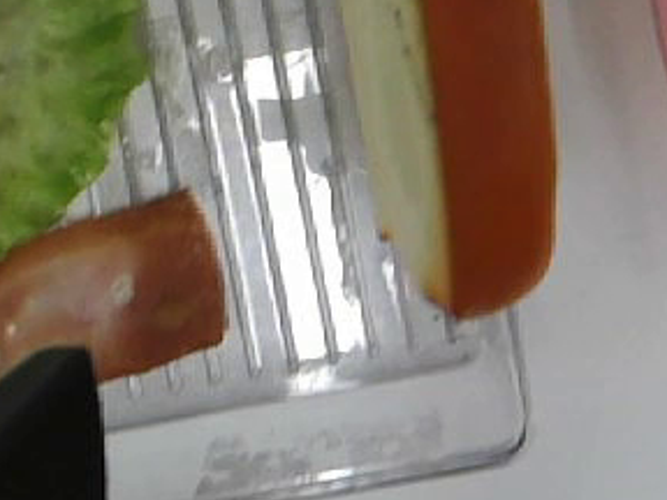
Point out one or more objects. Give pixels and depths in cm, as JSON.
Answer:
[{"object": "bread", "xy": [455, 12], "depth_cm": 16.1}]

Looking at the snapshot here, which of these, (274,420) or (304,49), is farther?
(274,420)

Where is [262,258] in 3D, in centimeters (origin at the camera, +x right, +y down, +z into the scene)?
(-1.9, 0.2, 31.3)

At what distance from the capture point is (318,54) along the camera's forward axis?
0.986 feet

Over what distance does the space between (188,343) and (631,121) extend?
0.434ft

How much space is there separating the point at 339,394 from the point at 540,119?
0.541ft

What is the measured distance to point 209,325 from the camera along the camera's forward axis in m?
0.31

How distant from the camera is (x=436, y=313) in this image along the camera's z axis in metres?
0.31

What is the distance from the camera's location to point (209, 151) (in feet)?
1.01

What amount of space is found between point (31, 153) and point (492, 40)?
0.550 feet

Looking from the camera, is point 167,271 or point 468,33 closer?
point 468,33

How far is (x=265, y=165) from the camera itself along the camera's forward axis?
1.010 ft

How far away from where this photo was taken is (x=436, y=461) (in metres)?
0.32

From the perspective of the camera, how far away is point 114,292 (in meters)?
0.31

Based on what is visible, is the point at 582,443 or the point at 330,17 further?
the point at 582,443

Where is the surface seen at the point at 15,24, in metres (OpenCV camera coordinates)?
(-0.081, -0.058, 0.294)

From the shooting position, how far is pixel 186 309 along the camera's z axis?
1.022ft

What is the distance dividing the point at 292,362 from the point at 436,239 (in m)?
0.15
